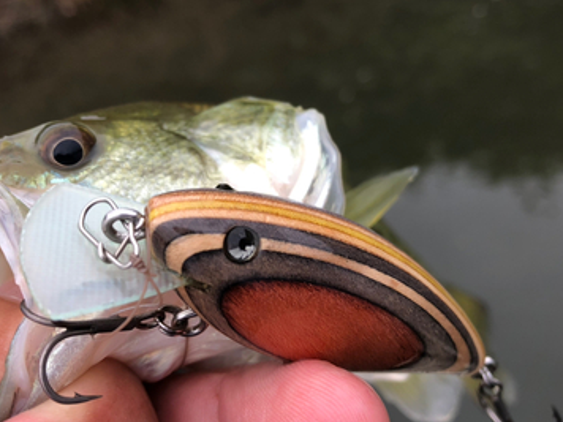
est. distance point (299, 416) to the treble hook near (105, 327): 1.4 inches.
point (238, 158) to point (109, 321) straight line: 1.6 inches.
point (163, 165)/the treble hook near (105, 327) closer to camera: The treble hook near (105, 327).
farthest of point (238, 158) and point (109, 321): Point (238, 158).
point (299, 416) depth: 3.6 inches.
